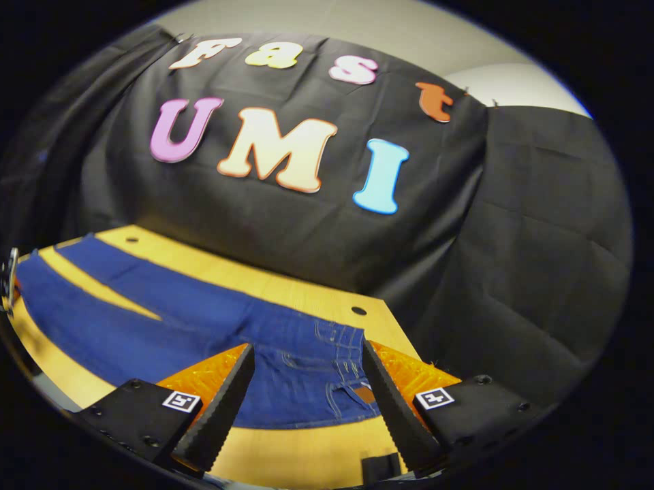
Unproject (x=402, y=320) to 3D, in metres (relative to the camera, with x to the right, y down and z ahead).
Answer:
(0.375, 0.408, 0.952)

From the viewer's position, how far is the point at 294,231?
2.329ft

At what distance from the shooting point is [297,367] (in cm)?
33.4

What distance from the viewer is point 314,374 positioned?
1.074 ft

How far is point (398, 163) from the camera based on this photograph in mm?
682

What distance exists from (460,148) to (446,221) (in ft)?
1.223

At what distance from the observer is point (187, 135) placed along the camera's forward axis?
20.07 inches

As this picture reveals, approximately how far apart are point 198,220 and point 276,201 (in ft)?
0.931

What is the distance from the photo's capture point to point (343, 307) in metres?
0.668

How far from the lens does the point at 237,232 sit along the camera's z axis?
0.683 metres

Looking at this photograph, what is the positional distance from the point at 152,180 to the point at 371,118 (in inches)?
31.81

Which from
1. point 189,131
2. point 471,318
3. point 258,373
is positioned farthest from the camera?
point 471,318

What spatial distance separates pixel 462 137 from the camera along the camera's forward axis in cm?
69.0

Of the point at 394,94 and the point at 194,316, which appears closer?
the point at 194,316

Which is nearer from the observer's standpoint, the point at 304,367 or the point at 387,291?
the point at 304,367

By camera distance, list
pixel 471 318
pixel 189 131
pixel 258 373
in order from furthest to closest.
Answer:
pixel 471 318, pixel 189 131, pixel 258 373

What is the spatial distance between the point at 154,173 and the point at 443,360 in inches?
56.04

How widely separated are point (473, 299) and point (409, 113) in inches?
33.81

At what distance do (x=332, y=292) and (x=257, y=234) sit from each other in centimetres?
35.3

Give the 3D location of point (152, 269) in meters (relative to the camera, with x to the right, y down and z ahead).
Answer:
(-0.460, 0.073, 0.438)

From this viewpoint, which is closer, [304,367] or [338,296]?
[304,367]

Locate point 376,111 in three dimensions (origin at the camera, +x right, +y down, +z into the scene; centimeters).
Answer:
(18.6, -53.3, 62.0)

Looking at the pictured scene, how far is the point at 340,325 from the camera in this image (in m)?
0.539
